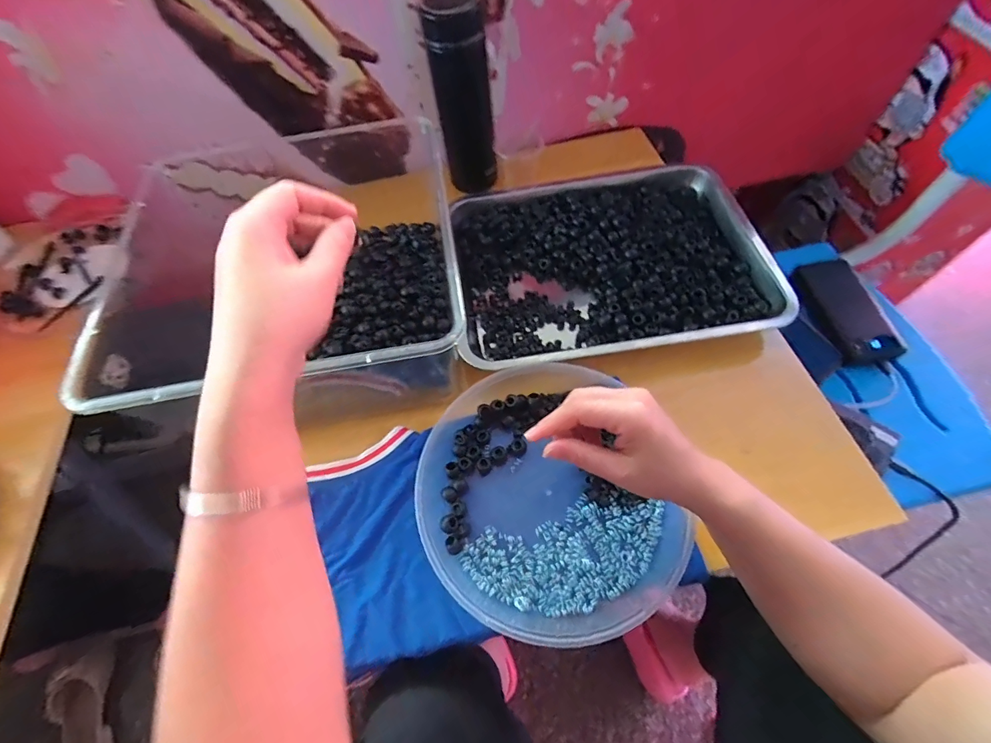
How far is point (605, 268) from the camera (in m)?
0.474
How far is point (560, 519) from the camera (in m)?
0.355
